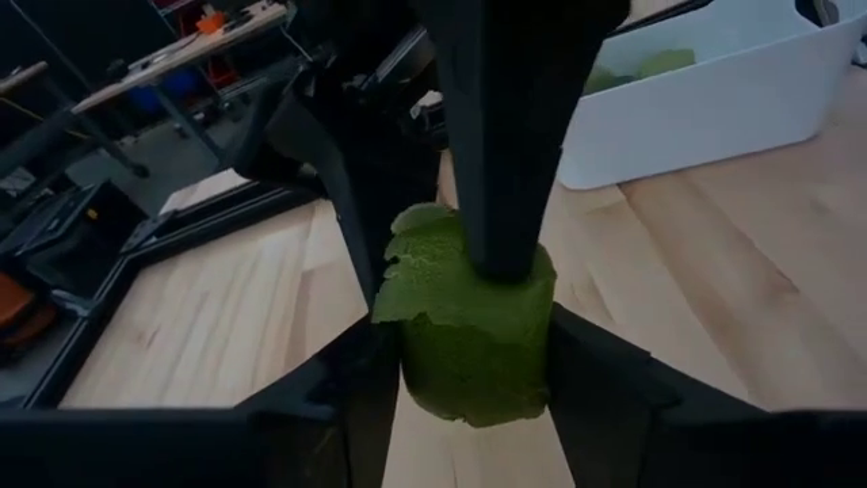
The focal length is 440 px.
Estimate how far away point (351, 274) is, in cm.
37.4
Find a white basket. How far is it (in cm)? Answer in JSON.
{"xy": [741, 103], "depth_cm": 27.5}
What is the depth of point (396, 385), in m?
0.09
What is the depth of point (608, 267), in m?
0.28
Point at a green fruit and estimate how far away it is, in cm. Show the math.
Location: (474, 320)
Opposite edges: (373, 310), (547, 322)
Apparent span = sqrt((547 - 373)^2 + (322 - 310)^2) = 174 px
Physical span: about 3.8 cm
Depth = focal length * physical span / apparent span = 440 * 3.8 / 174 = 9.6 cm
